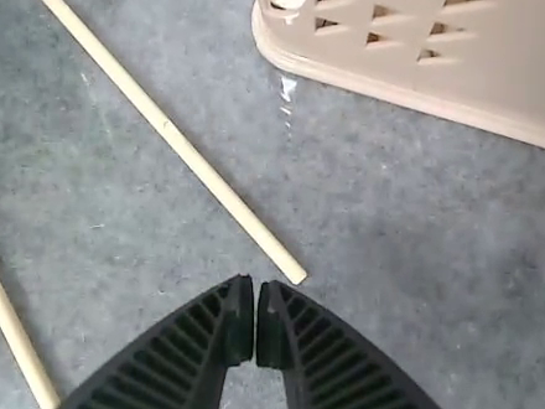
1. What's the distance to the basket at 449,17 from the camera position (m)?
About 0.135 m.
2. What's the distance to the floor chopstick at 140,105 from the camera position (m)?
About 0.199 m.
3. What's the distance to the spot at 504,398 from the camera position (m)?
About 0.176 m.
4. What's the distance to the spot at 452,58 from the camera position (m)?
About 0.154 m.
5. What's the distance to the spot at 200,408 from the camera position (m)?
About 0.095 m.
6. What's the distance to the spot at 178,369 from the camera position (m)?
About 0.099 m.
